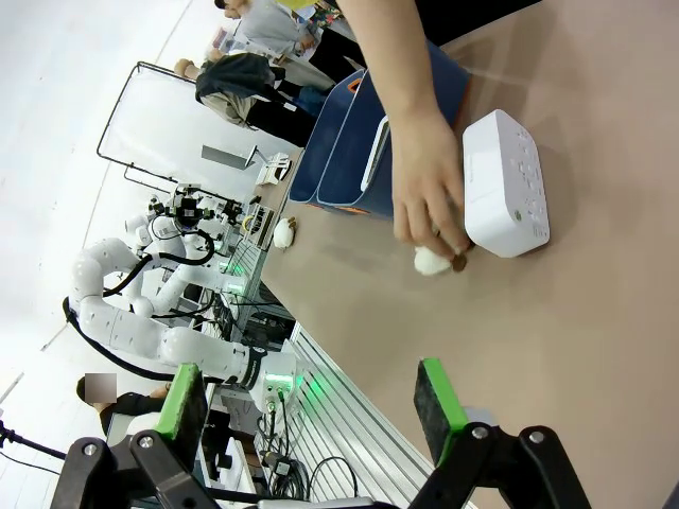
Tell me how far it is between the surface at (343, 249) and the surface at (488, 241). Use meters.
Answer:
0.42 meters
Tell me how far it is between the surface at (79, 153) and the surface at (446, 107). Use meters.
Answer:
4.78 meters
Tell me how far it is between the surface at (20, 347) and the surface at (42, 177). Use meters.
Answer:
2.26 meters
the depth at the surface at (446, 107), in meters?
Answer:
0.49 meters
